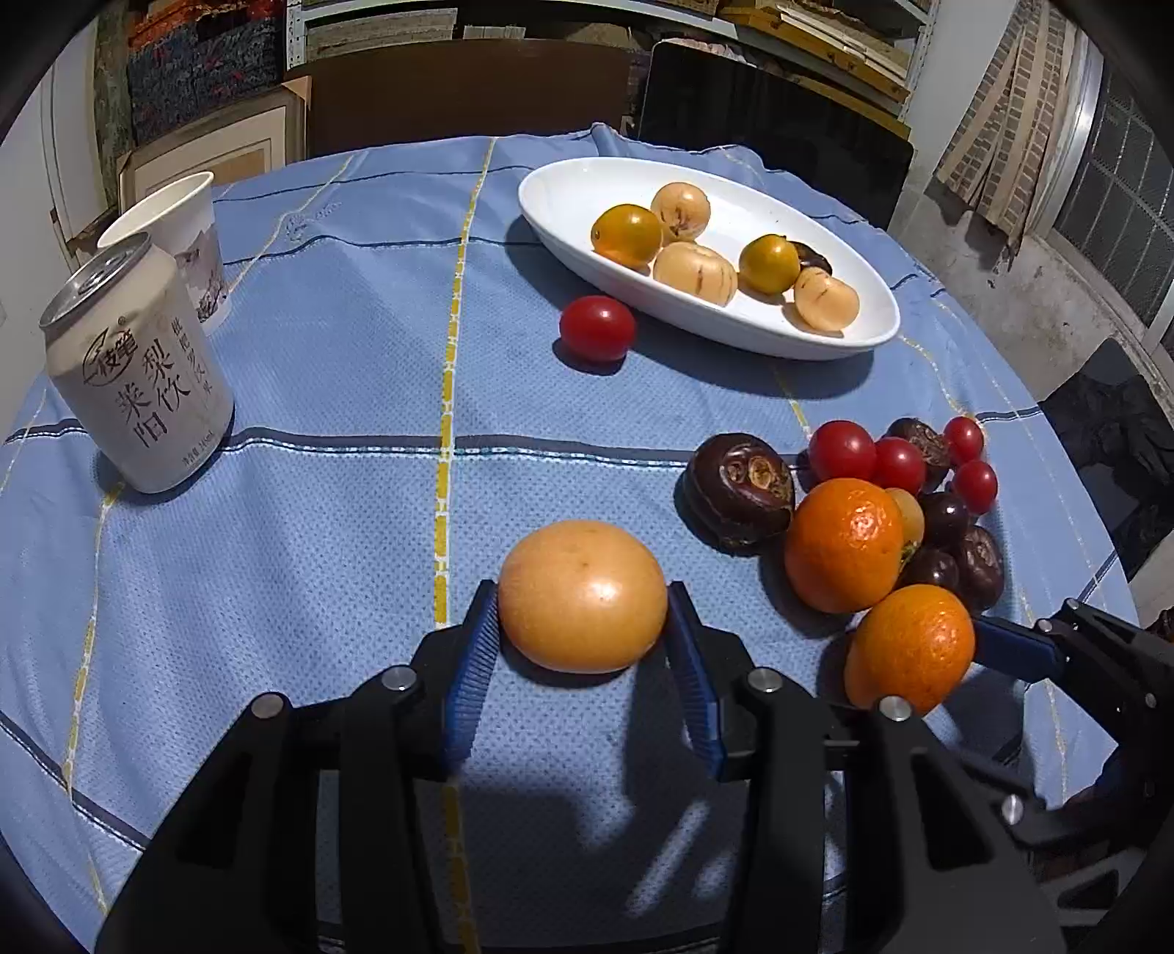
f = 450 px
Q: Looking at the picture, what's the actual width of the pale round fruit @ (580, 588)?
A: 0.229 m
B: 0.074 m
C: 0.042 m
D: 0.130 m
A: C
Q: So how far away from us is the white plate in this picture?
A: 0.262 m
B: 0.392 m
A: A
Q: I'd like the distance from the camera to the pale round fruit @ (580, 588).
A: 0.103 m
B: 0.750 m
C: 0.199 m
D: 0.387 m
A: A
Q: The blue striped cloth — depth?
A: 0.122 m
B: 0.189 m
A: A
